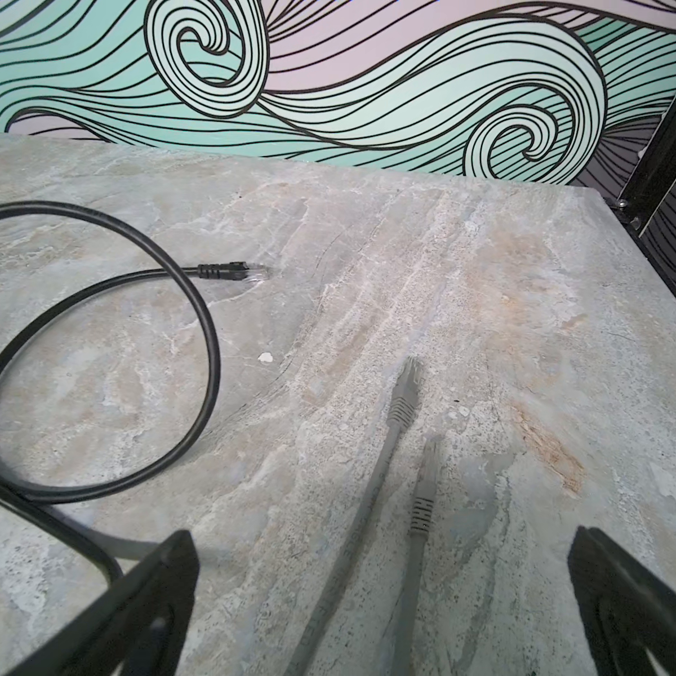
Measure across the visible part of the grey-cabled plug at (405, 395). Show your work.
True span ≈ 4.6 cm
Edges: (400, 428), (411, 356)
Span in the image = √((411 − 400)² + (428 − 356)²) = 73 px
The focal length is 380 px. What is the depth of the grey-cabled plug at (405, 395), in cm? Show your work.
Distance from the camera = focal length × true span ÷ span in the image = 380 × 4.6 ÷ 73 = 23.9 cm
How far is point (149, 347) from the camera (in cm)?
23.2
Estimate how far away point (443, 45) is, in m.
0.364
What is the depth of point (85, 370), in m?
0.217
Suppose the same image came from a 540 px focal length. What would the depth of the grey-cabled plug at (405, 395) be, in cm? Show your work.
Distance from the camera = focal length × true span ÷ span in the image = 540 × 4.6 ÷ 73 = 34.0 cm
